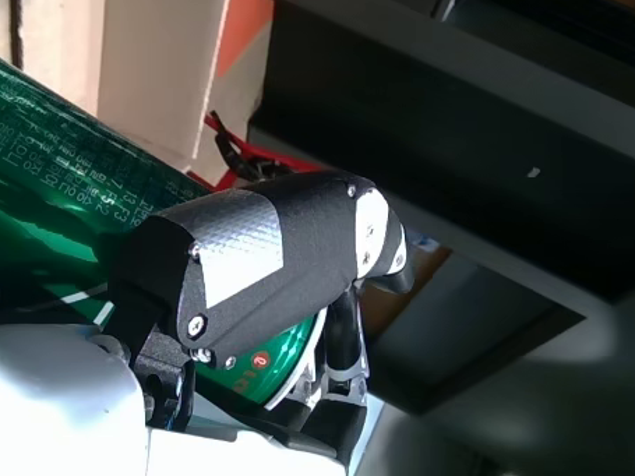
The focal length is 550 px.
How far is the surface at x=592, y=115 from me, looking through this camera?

2.31m

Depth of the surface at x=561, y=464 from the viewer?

4.99m

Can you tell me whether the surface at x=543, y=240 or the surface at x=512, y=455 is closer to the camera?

the surface at x=543, y=240

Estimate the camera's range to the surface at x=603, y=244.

3.03m

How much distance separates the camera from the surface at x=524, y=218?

3.14m

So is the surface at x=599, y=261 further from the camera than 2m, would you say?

yes

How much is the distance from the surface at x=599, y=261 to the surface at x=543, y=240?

0.31m

